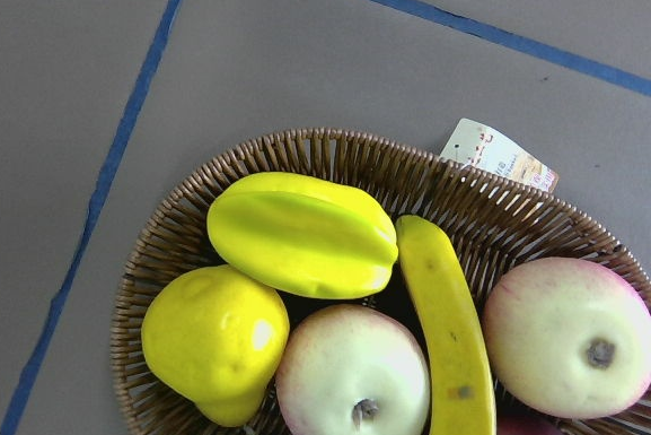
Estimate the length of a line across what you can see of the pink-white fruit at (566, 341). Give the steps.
True size ≈ 7.9 cm
Edge pixels: (566, 258), (566, 417)
Size in the image = 417 - 258 = 159 px
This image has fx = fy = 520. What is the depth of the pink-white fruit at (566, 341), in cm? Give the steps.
Distance from the camera = focal length * true size / size in the image = 520 * 7.9 / 159 = 25.8 cm
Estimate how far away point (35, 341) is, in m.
0.33
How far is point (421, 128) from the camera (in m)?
0.34
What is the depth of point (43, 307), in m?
0.33
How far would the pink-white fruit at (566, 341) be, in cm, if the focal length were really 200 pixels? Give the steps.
Distance from the camera = focal length * true size / size in the image = 200 * 7.9 / 159 = 9.9 cm
